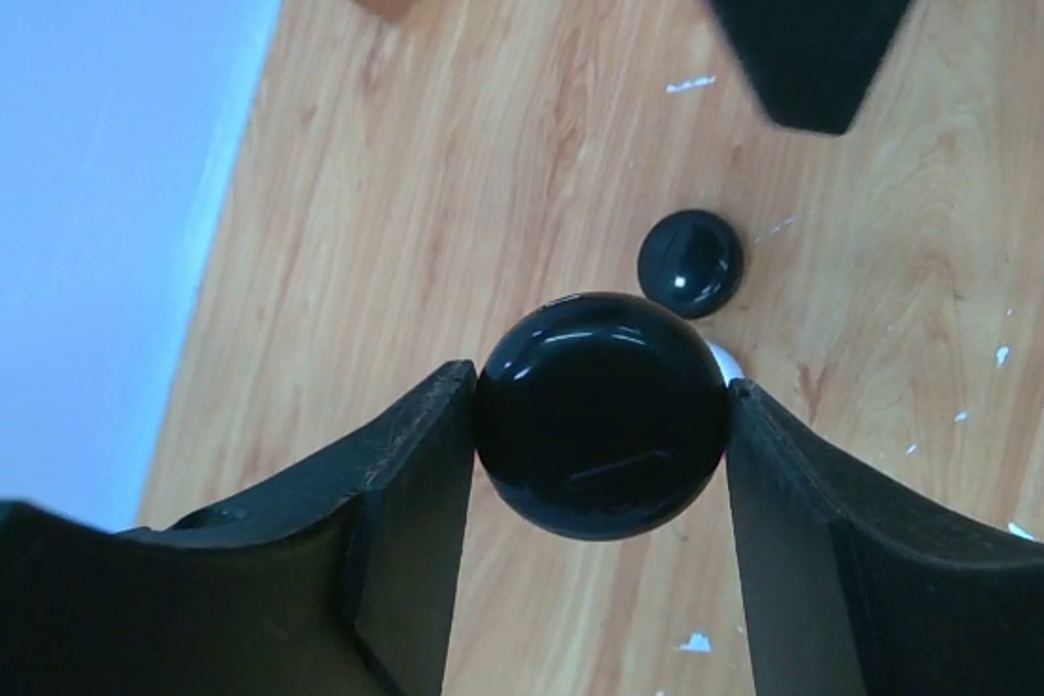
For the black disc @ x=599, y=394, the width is 4.6 cm.
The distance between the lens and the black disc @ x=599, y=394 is 13.1 cm.
